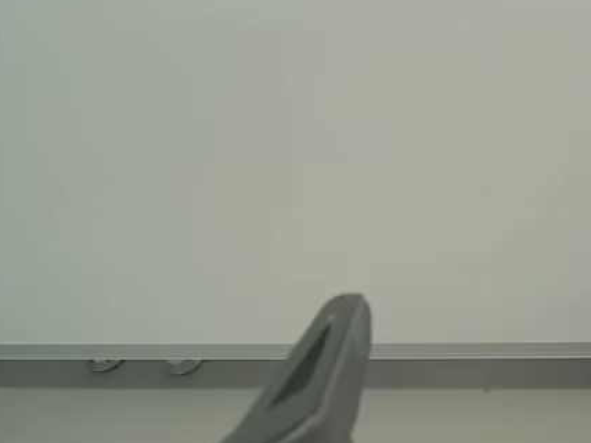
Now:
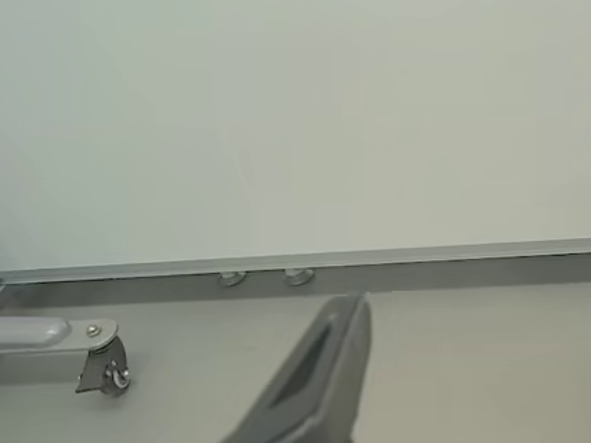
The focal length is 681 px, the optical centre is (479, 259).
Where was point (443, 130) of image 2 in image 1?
[343, 214]
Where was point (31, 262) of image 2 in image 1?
out of view
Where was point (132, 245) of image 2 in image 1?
out of view
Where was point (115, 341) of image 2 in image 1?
out of view
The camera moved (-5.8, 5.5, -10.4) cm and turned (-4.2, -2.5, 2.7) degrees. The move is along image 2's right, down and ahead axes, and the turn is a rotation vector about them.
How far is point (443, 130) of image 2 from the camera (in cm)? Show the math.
Same point in image 1: (343, 214)
Lens distortion: small
Corrected for the turn = (343, 214) rotated by (4.2, 2.5, -2.7) degrees = (370, 170)
Shift in x = 370 - 443 = -73 px
Pixels from centre = 370 - 479 = -109 px
Depth = (focal length · move right - pixels from centre · move ahead) / shift = (681 · (-5.8) - (-109) · (-10.4)) / (-73) = (-3949.8 - 1133.6) / (-73) = -5083.4 / (-73) = 69.6 cm
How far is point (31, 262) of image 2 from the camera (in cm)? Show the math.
Same point in image 1: out of view, so can't triangulate
Depth ≈ 84.6 cm
